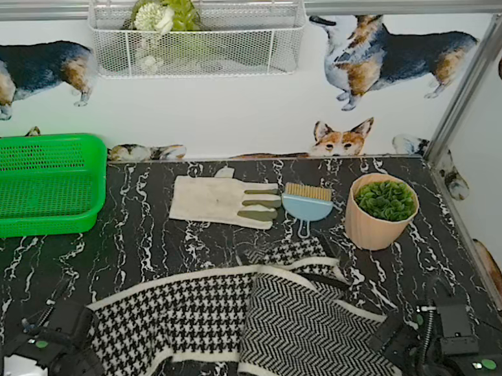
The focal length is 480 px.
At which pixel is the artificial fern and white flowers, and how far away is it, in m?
(169, 11), 0.828 m
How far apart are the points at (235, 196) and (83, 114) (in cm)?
41.2
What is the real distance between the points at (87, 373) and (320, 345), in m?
0.433
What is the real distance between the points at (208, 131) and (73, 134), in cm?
33.7
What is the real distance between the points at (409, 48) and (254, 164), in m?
0.434
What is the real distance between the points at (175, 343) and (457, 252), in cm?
65.2
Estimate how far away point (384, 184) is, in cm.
103.6
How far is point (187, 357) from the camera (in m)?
0.910
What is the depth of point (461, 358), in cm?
60.2
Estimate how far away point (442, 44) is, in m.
1.044
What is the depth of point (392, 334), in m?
0.784
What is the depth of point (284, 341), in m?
0.892
